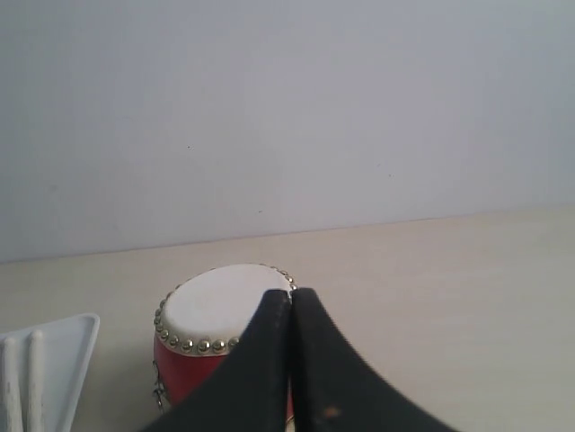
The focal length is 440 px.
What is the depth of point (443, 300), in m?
0.494
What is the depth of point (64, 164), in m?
0.690
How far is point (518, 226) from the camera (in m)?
0.630
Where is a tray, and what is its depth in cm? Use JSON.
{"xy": [63, 361], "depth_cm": 48.6}
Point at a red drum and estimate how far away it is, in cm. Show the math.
Pixel: (211, 325)
Edge pixels: (155, 365), (264, 264)
Span in the image = √((264 - 155)² + (365 - 264)²) = 149 px
Actual span ≈ 12.1 cm
Distance = focal length × actual span / span in the image = 440 × 12.1 / 149 = 35.7 cm
